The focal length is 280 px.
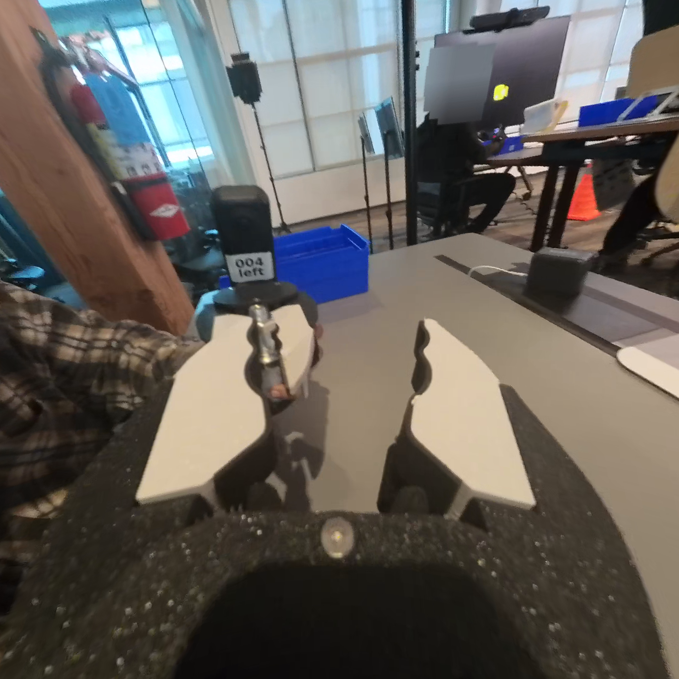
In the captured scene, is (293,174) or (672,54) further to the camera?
(293,174)

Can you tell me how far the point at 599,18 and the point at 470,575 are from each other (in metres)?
7.738

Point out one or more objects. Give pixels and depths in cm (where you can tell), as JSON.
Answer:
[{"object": "blue bin", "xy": [323, 265], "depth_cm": 52.6}, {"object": "bolt", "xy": [266, 345]}, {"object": "desk", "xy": [367, 367], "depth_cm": 39.5}]

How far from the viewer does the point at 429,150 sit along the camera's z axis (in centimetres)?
209.1

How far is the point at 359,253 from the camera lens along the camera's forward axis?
53.3 cm

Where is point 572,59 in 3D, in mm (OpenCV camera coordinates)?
(3785, -4537, 4623)

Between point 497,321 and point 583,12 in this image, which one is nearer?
point 497,321

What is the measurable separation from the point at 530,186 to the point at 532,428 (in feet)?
16.697

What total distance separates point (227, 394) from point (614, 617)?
8.8cm

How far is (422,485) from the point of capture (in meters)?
0.070

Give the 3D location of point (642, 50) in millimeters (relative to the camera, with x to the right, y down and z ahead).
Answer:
(1414, -1348, 1328)

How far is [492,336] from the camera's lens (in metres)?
0.409

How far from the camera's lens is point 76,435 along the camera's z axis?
326 mm

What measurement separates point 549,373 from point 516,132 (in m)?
5.961

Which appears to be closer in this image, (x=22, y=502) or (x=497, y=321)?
(x=22, y=502)

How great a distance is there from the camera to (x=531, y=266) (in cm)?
49.5

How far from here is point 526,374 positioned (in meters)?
0.340

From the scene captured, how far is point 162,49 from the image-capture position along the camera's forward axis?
337.1 centimetres
